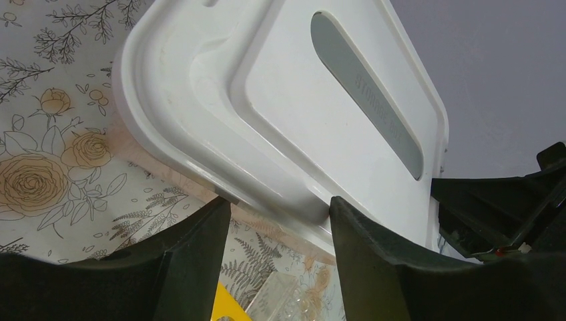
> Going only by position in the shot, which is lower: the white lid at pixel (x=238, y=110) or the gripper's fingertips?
the gripper's fingertips
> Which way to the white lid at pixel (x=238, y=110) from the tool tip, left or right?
left
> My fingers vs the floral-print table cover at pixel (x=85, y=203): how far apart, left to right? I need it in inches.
left 5.6 inches
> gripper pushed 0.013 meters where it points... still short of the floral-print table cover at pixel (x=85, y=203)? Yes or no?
yes
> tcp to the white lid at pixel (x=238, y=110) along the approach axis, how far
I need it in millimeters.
approx. 11 millimeters
